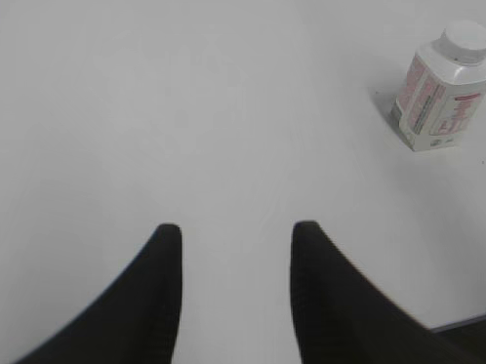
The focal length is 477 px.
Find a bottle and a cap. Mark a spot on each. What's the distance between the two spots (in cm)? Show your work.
Bottle: at (442, 100), depth ~ 35.4 cm
Cap: at (466, 41), depth ~ 34.4 cm
Difference across the image ~ 4.3 cm
Depth difference = 35.4 - 34.4 = 1.0 cm
Straight-line distance = sqrt(difference across the image**2 + depth difference**2) = sqrt(4.3**2 + 1.0**2) = 4.4 cm
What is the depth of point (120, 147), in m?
0.382
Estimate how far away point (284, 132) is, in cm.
40.0
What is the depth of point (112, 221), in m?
0.336
